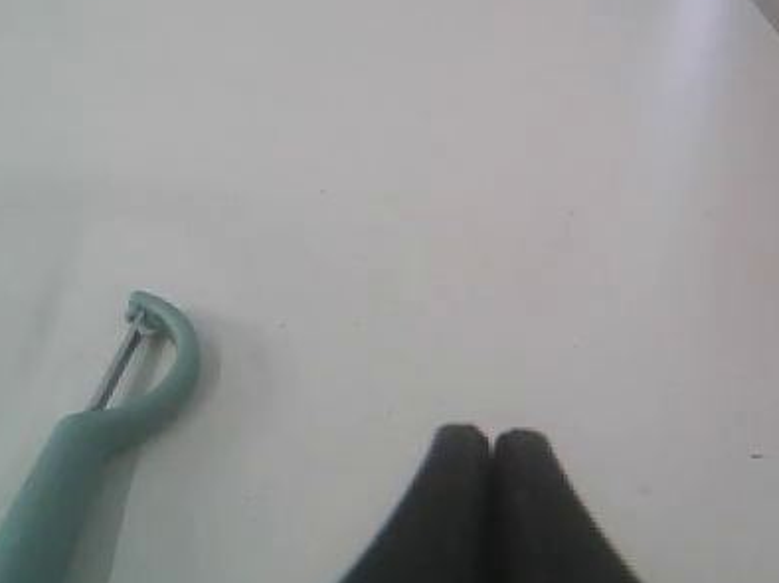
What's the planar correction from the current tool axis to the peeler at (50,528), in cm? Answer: 11.8cm to the left and 9.5cm down.
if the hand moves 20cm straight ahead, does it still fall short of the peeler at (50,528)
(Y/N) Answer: N.
